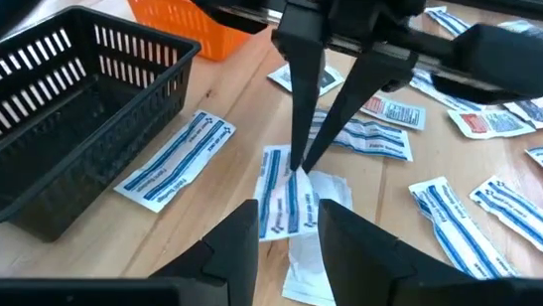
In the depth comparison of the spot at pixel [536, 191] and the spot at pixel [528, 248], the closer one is the spot at pixel [528, 248].
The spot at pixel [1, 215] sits 5.0 in from the camera.
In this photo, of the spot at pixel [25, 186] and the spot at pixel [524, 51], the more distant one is the spot at pixel [25, 186].
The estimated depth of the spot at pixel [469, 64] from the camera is 5.9 in.
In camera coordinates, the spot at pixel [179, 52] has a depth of 8.9 in.
